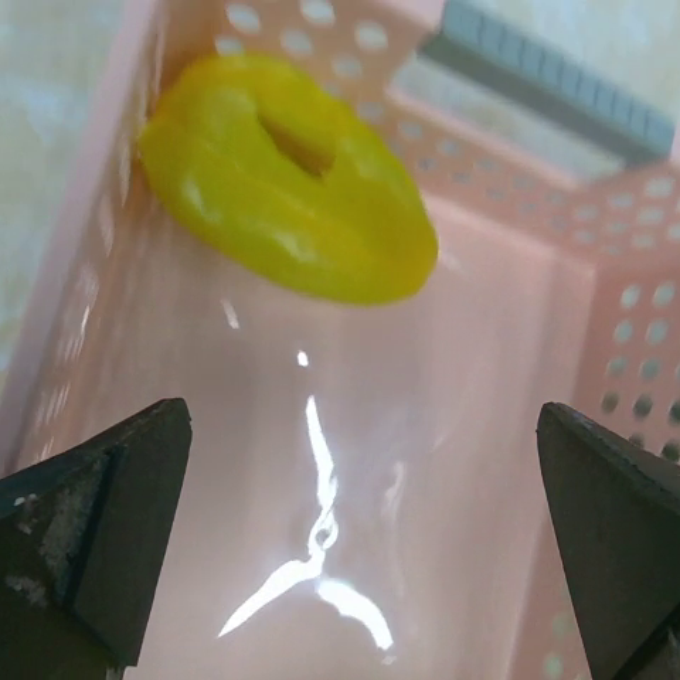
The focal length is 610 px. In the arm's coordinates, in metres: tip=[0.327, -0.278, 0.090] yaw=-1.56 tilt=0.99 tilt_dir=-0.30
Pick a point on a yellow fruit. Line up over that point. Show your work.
Yellow fruit: pixel (293, 183)
Spot straight below the gripper: (271, 405)
Gap right in the image ≈ -0.012 m (measured parallel to the ground, though from here the point appears right of the landing spot)
Gap up in the image ≈ 0.061 m
Image right, in the arm's axes = (cos(yaw), sin(yaw)) = (cos(-1.56), sin(-1.56)) = (0.011, -1.000)
Image up, in the arm's axes = (-sin(yaw), cos(yaw)) = (1.000, 0.011)
Move = gap right · image right + gap up · image up = -0.012 · (0.011, -1.000) + 0.061 · (1.000, 0.011) = (0.061, 0.013) m
New position = tip + move = (0.327, -0.278) + (0.061, 0.013) = (0.388, -0.265) m
Distance to move = √(0.061² + 0.013²) = 0.062 m
Lined up to begin with (within 0.02 m)? 0.062 ≥ 0.02, so no
